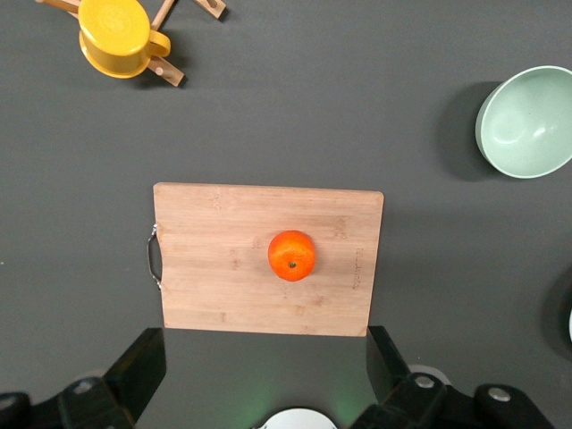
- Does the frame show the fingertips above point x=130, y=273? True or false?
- False.
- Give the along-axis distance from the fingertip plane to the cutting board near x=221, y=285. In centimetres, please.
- About 37.1 cm.
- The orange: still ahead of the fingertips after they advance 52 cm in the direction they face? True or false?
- False
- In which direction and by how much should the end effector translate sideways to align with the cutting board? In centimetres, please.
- Estimate: 9.6 cm left.
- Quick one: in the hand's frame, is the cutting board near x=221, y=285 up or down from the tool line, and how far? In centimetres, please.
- Go 7.6 cm down.
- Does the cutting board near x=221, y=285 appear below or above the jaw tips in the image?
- The cutting board near x=221, y=285 appears above the jaw tips in the image.
